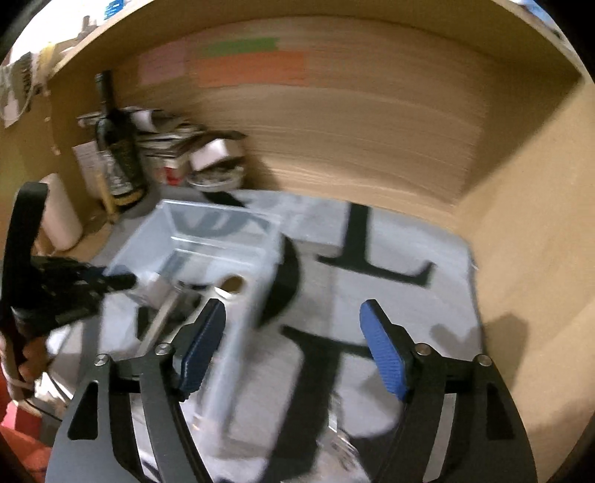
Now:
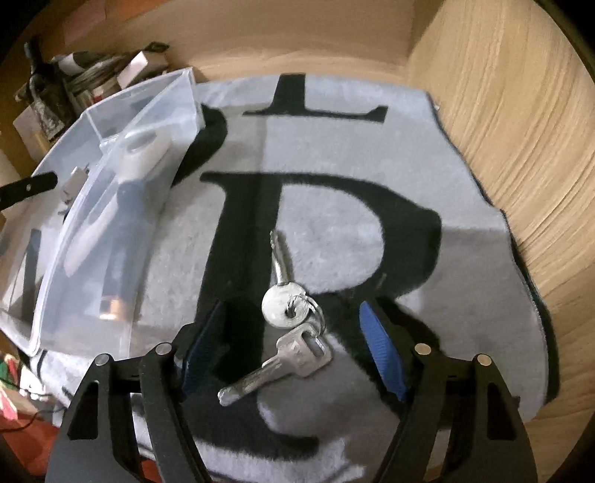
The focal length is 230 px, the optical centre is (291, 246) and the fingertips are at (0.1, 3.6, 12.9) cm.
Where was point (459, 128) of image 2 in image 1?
[488, 292]
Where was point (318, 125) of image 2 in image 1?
[377, 286]
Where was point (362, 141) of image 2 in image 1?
[410, 309]
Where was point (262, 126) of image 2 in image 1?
[332, 280]
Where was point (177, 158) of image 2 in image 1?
[261, 301]
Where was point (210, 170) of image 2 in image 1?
[289, 324]
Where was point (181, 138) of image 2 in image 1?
[265, 279]
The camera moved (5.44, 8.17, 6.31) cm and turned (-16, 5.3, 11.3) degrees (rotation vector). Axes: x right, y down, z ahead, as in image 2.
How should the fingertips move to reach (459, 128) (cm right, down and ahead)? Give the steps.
Same point in image 1: (488, 292)
Lens distortion: too large to triangulate
Depth by eye ~ 18.0 cm
Right of the camera ~ 18.9 cm
Down from the camera ~ -13.3 cm
Offset = (right, down, depth) - fingertips = (18.9, -13.3, 18.0) - (0.1, 3.6, 12.9) = (18.8, -16.9, 5.1) cm
Between the fingers? no
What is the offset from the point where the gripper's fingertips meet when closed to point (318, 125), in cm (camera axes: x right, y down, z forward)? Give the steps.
Same point in image 1: (377, 286)
Lens distortion: too large to triangulate
Depth by eye ~ 21.4 cm
Right of the camera ~ 2.8 cm
Down from the camera ~ -12.7 cm
Offset = (right, down, depth) - fingertips = (2.8, -12.7, 21.4) - (0.1, 3.6, 12.9) = (2.7, -16.3, 8.5) cm
Between the fingers? no
